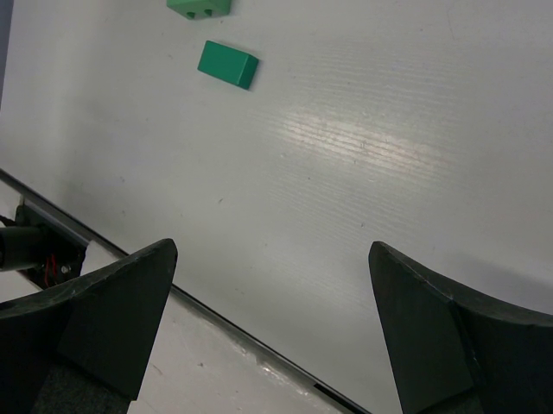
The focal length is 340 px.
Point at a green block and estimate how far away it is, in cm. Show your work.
Position in the image: (231, 65)
Edge pixels: (223, 79), (233, 48)
Size in pixels = √((233 - 223)² + (79 - 48)²) = 33 px
Real size ≈ 2.9 cm
Distance = focal length · real size / size in pixels = 340 · 2.9 / 33 = 29.9 cm
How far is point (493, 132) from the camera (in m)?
0.217
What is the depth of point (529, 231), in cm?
20.8
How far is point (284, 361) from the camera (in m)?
0.301
